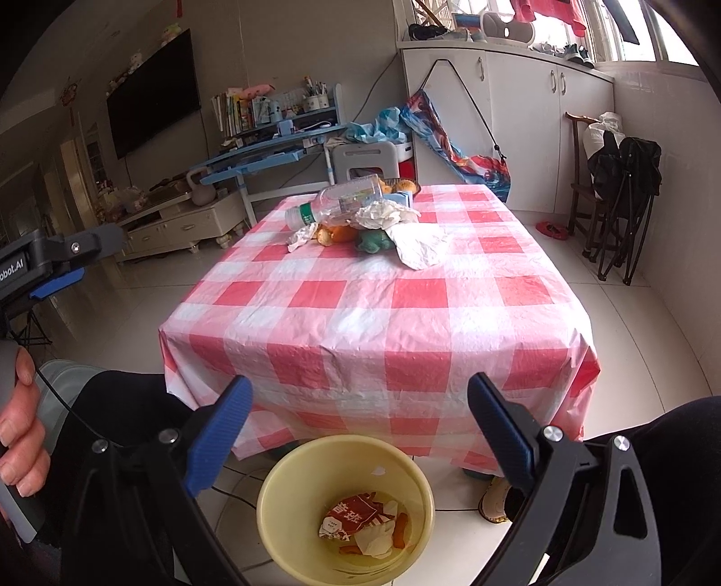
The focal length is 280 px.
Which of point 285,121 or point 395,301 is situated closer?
point 395,301

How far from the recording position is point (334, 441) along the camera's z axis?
33.4cm

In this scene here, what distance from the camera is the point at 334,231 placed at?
0.39m

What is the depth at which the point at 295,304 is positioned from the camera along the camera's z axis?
0.30 metres

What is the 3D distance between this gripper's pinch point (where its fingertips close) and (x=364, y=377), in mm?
120

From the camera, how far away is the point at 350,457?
364mm

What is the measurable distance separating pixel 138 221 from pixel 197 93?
112.2 centimetres

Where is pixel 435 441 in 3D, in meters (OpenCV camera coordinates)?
(0.098, 0.181, 0.319)

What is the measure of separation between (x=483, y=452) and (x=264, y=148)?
4.640ft

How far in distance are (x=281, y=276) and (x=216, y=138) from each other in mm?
1809

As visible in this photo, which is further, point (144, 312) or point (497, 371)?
point (144, 312)

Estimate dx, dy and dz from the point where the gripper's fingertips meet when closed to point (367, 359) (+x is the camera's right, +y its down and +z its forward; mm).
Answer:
(6, 12, 104)

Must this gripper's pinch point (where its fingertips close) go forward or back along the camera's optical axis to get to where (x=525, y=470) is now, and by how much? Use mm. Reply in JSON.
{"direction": "back", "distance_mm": 73}

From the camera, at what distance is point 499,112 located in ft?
3.19

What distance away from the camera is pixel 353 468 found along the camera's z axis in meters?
0.40

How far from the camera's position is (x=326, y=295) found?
304 millimetres

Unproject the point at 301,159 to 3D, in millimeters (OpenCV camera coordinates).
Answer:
(-358, -877, 1517)

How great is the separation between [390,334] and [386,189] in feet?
1.26

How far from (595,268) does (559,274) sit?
1.09 meters

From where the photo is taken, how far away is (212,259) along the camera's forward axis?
4.982 ft

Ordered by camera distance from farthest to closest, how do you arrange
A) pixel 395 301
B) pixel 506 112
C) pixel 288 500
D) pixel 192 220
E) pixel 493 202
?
pixel 192 220
pixel 506 112
pixel 493 202
pixel 288 500
pixel 395 301

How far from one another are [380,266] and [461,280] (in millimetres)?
101

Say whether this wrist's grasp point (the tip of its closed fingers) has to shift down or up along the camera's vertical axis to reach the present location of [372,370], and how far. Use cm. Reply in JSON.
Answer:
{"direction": "down", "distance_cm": 2.3}

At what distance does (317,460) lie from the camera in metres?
0.35

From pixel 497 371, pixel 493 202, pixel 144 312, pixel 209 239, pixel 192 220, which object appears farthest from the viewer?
pixel 209 239

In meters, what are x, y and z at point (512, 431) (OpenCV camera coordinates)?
(0.047, 0.040, 0.070)

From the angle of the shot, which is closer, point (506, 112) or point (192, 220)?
point (506, 112)
